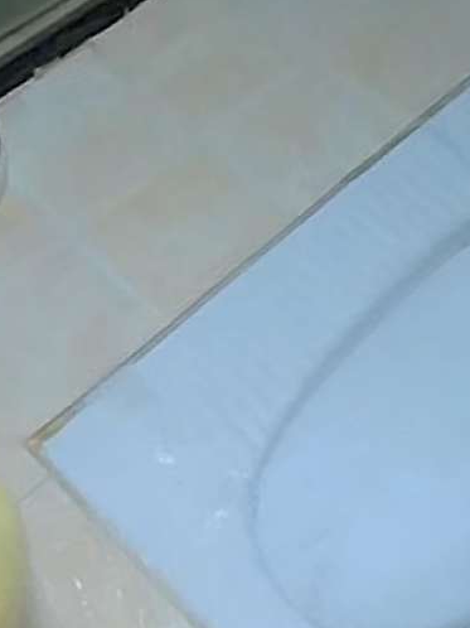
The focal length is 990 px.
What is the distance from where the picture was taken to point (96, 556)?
2.327 ft

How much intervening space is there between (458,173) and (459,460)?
26.4cm

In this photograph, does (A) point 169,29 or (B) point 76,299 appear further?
(A) point 169,29

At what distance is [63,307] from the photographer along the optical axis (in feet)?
2.65

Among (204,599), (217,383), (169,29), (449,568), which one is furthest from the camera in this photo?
(169,29)

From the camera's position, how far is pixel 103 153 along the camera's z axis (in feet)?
2.88

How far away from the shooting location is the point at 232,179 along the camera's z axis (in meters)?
0.88

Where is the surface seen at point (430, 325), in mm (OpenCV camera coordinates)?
(184, 11, 937)

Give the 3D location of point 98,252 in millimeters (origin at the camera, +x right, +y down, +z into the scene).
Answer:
(-115, -51, 837)

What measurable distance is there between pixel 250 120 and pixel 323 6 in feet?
0.50

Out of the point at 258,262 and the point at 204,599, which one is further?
the point at 258,262

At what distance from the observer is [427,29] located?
0.98 metres

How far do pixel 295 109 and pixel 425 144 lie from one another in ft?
0.41

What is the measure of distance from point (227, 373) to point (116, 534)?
0.509 ft

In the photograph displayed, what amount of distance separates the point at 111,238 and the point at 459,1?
0.44 m

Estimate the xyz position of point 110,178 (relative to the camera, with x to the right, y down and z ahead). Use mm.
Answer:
(-109, -118, 865)

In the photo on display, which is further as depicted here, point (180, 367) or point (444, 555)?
point (444, 555)

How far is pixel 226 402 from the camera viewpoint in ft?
2.57

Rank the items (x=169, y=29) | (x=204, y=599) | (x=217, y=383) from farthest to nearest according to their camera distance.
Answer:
1. (x=169, y=29)
2. (x=217, y=383)
3. (x=204, y=599)

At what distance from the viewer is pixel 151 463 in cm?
74.6

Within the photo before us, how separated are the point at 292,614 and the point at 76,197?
0.39 m

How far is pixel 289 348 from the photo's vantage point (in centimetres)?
82.2

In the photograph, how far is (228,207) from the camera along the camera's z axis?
2.822 ft
